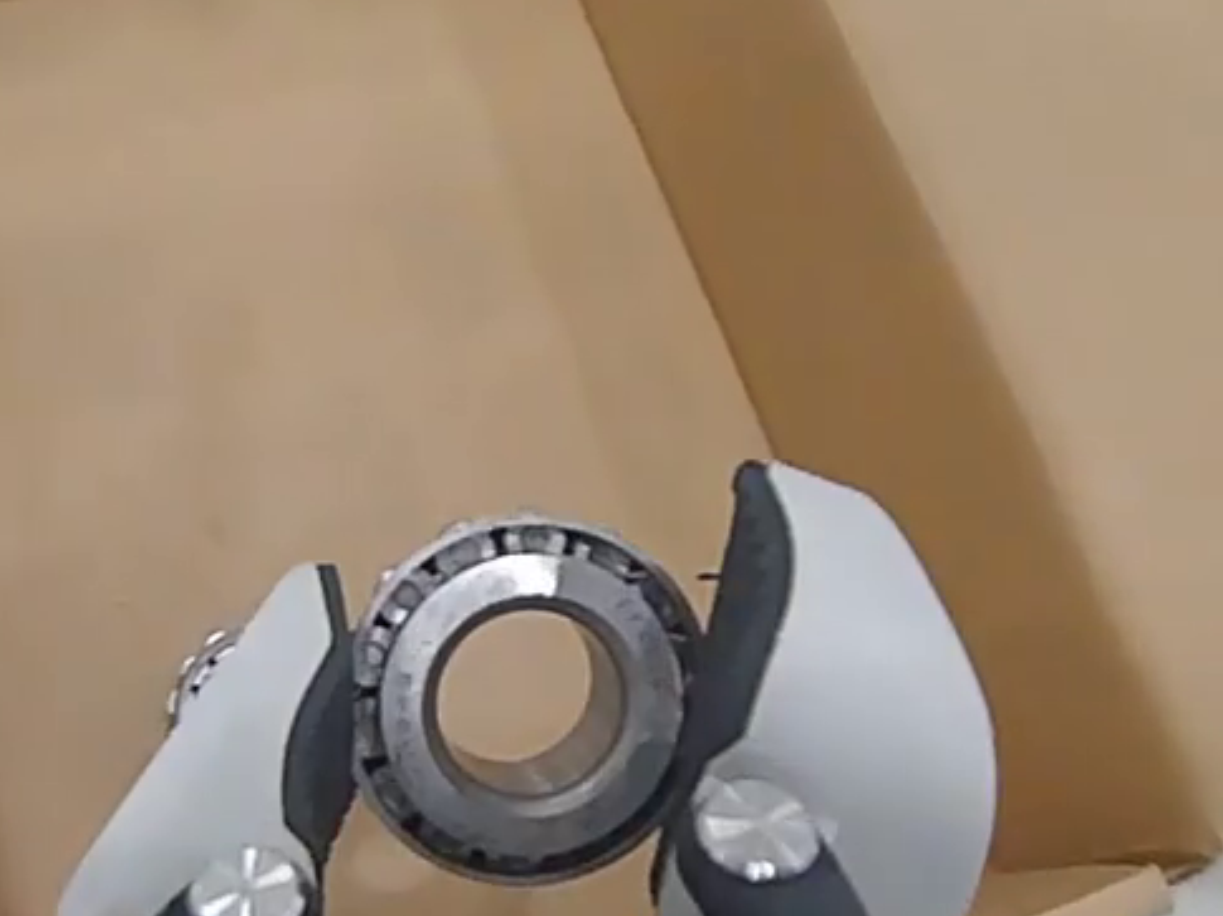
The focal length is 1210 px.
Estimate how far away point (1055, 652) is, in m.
0.206
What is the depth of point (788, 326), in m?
0.254
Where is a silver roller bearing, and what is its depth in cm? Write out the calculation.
Location: (563, 811)
Opposite edges: (488, 876), (547, 520)
Apparent size = sqrt((547 - 488)**2 + (876 - 520)**2) = 361 px
Real size ~ 3.6 cm
Distance = focal length * real size / apparent size = 1210 * 3.6 / 361 = 12.1 cm
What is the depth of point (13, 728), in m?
0.236
